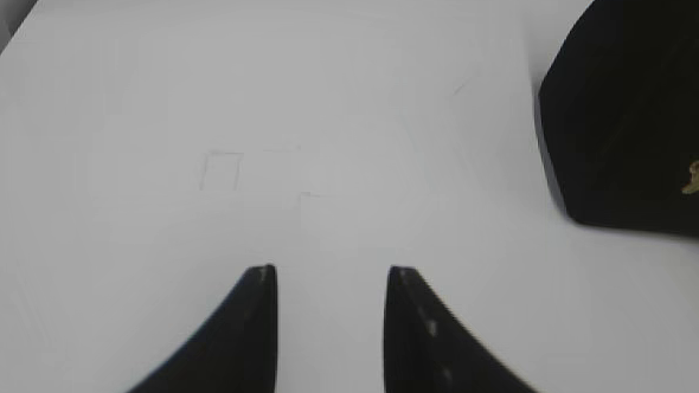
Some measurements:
Tell me the sideways offset of the bag near (628, 114) relative to the end effector. Measure in cm. Round it.
18 cm right
How far off is the bag near (628, 114) from whoever took this picture in cm? Round it.
35 cm
